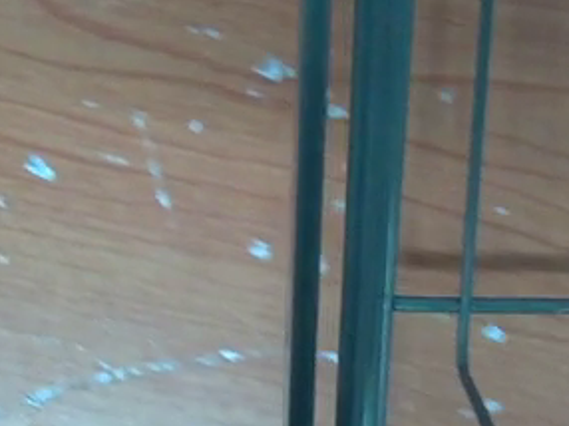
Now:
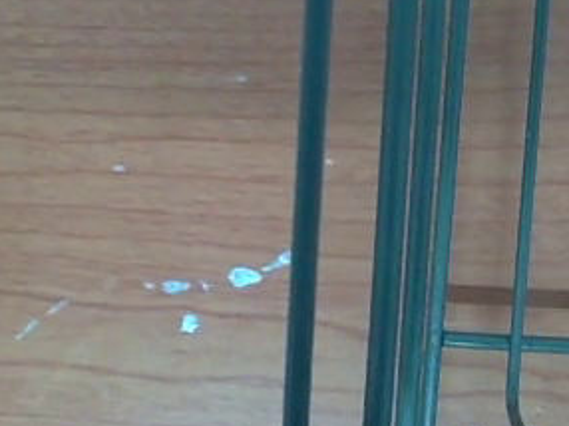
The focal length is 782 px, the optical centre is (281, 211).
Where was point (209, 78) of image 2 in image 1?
out of view
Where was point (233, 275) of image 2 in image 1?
out of view
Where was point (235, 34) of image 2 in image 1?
out of view
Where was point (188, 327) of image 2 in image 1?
out of view
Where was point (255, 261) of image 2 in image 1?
out of view
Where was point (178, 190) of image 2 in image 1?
out of view
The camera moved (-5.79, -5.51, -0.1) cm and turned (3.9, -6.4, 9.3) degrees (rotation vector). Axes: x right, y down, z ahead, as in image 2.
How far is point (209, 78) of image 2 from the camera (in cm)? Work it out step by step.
In image 1: out of view, so can't triangulate
Estimated depth ≈ 17.4 cm
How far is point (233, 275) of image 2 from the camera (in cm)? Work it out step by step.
In image 1: out of view, so can't triangulate
Estimated depth ≈ 17.7 cm
